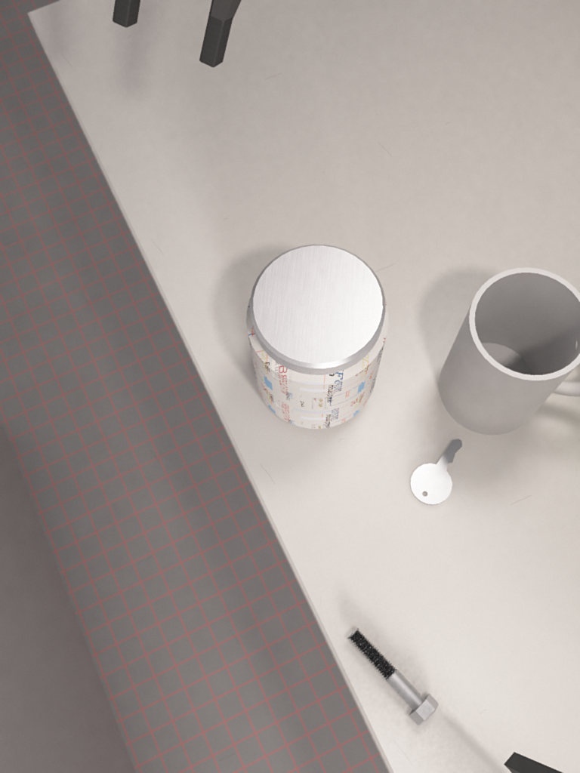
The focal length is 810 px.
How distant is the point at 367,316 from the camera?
1.476ft

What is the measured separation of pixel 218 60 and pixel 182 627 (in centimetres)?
108.4

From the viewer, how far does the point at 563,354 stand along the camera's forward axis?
19.48 inches

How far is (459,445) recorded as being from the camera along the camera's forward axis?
0.54 m

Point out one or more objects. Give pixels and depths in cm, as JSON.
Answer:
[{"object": "key", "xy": [435, 478], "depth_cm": 53.5}, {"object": "bolt", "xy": [396, 680], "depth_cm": 48.6}]

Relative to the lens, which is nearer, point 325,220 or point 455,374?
point 455,374

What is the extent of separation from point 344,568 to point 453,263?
0.764 ft

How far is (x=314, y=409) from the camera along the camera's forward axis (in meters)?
0.50

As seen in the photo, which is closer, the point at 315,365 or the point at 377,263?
the point at 315,365

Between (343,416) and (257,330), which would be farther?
(343,416)

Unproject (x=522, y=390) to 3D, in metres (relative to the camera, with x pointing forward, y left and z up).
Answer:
(0.458, -0.132, -0.002)

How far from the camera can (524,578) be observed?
0.52 m

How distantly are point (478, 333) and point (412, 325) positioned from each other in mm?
50

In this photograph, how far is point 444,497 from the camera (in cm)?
53.1

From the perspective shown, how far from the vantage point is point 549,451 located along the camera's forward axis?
0.54 meters

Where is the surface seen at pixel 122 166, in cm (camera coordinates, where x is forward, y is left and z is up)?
(62.2, 12.8, 16.9)

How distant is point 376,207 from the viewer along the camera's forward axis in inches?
23.84

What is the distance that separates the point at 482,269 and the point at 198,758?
96.4 centimetres
